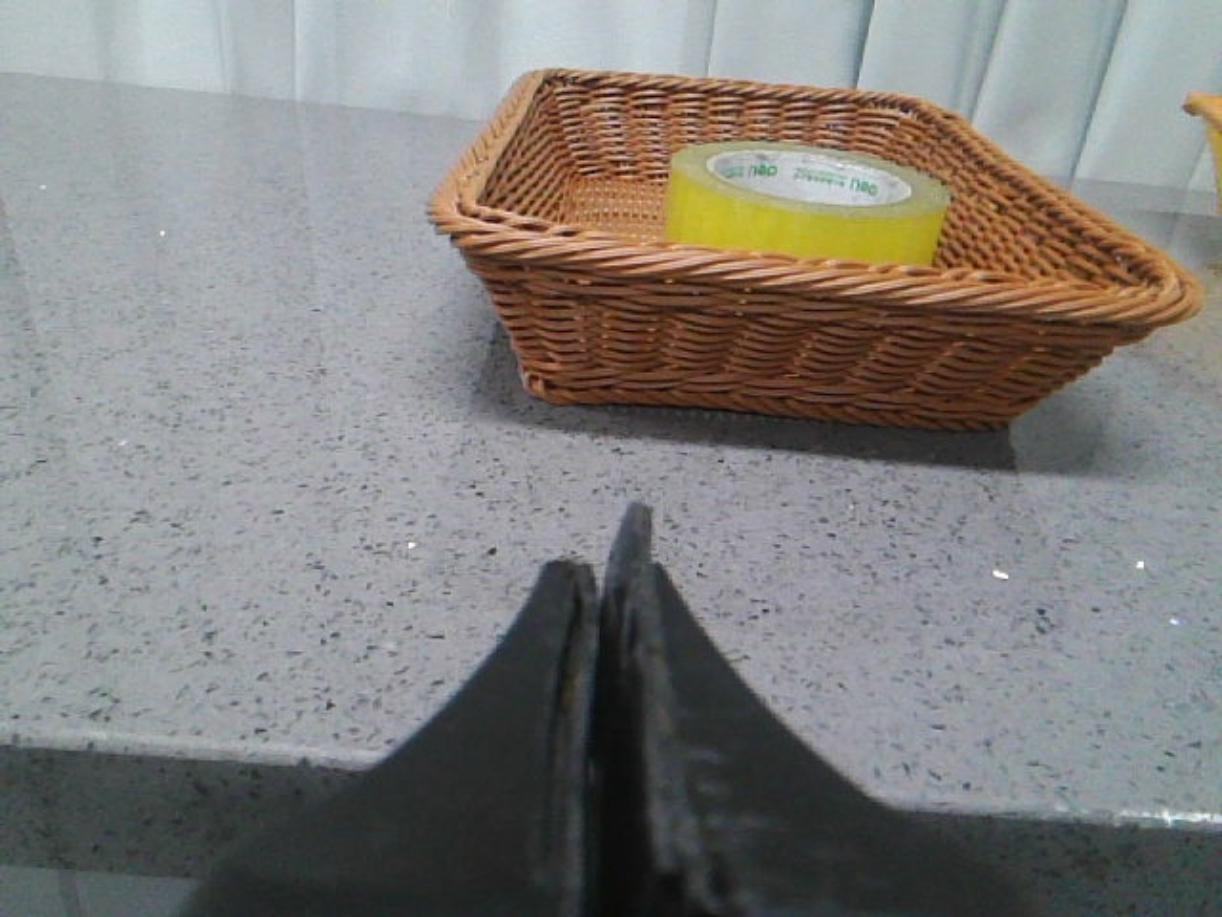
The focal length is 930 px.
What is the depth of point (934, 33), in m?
0.704
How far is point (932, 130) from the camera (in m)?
0.521
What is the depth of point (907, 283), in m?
0.268
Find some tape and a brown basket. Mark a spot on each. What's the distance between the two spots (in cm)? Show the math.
Tape: pixel (854, 214), depth ≈ 33.2 cm
Brown basket: pixel (621, 316), depth ≈ 28.6 cm
Offset in the image plane ≈ 9.2 cm
Depth offset = 33.2 − 28.6 = 4.6 cm
Total distance = √(offset in the image plane² + depth offset²) = √(9.2² + 4.6²) = 10.3 cm
